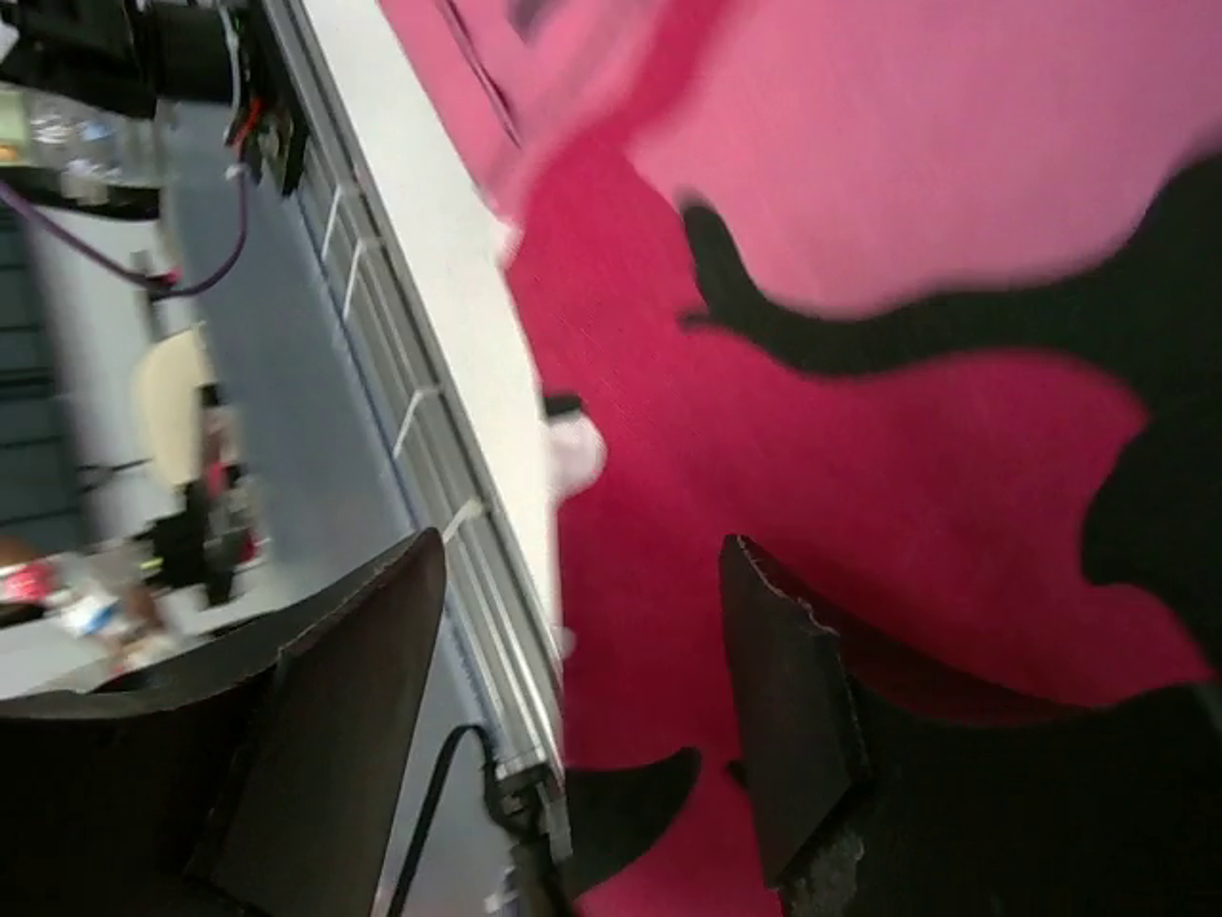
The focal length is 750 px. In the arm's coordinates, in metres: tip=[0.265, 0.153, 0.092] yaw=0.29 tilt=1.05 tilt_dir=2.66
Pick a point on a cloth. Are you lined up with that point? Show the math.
Cloth: at (917, 287)
Spot straight below the gripper: (689, 524)
Gap right in the picture ≈ 0.049 m
Gap up in the picture ≈ 0.051 m
Picture right, in the arm's axes = (cos(yaw), sin(yaw)) = (cos(0.29), sin(0.29)) = (0.958, 0.286)
Picture up, in the arm's axes = (-sin(yaw), cos(yaw)) = (-0.286, 0.958)
Move = gap right × picture right + gap up × picture up = 0.049 × (0.958, 0.286) + 0.051 × (-0.286, 0.958) = (0.032, 0.063) m
Goal = tip + move = (0.265, 0.153) + (0.032, 0.063) = (0.297, 0.216) m
Length of the move = √(0.032² + 0.063²) = 0.071 m
Lined up (within 0.02 m)? 0.071 ≥ 0.02, so no
